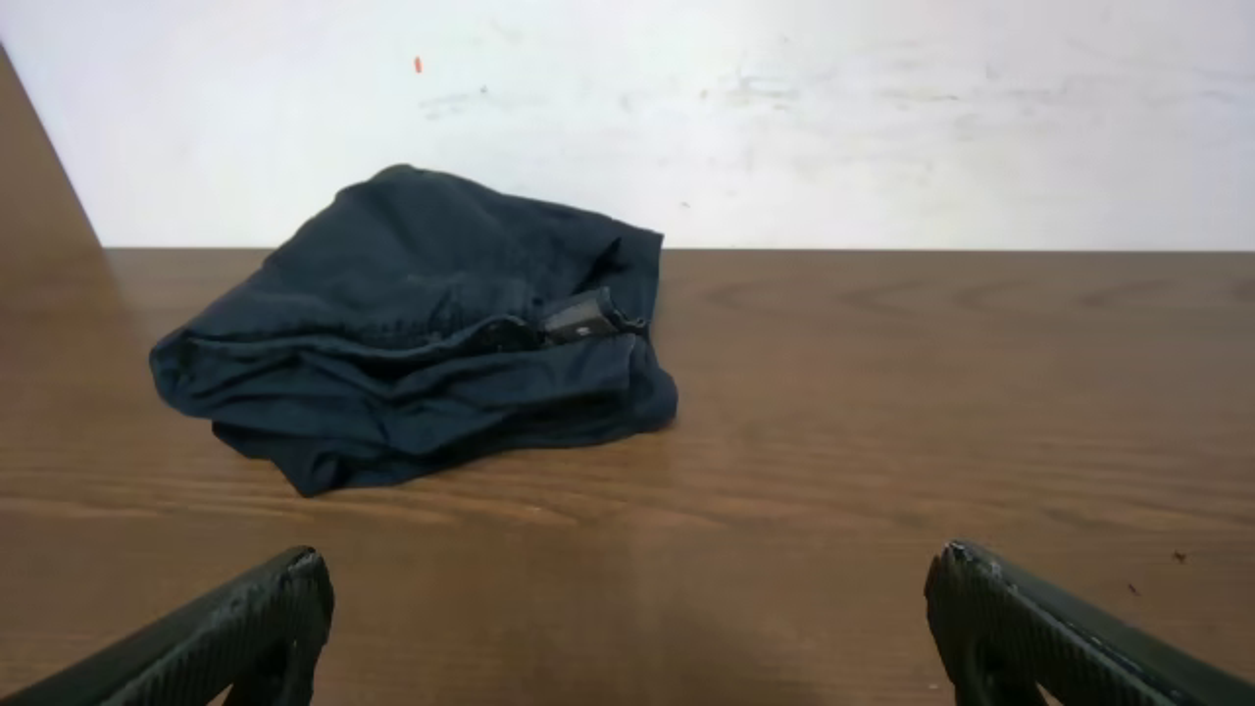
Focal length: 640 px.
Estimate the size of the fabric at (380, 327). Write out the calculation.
True size ≈ 30.3 cm
Edge pixels: (154, 372), (658, 273)
Apparent size = √((658 − 154)² + (372 − 273)²) = 514 px
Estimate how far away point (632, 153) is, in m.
0.57
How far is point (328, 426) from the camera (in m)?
0.32
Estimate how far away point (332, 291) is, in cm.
33.2
